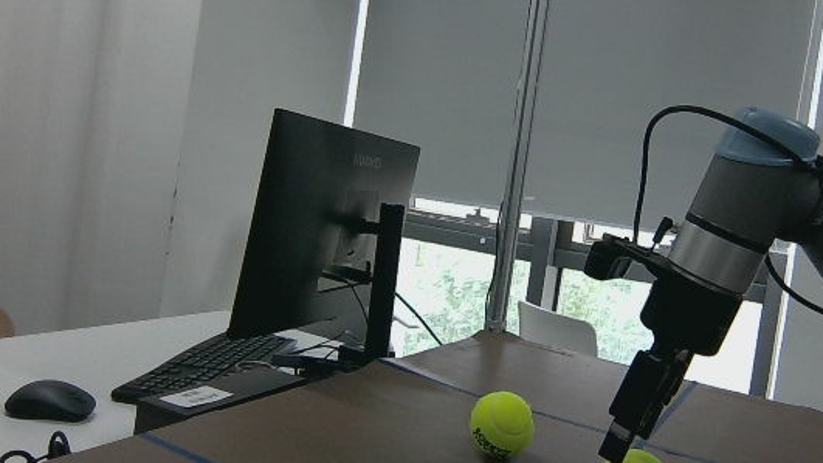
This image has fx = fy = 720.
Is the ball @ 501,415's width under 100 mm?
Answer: Yes
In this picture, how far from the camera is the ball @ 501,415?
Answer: 753 mm
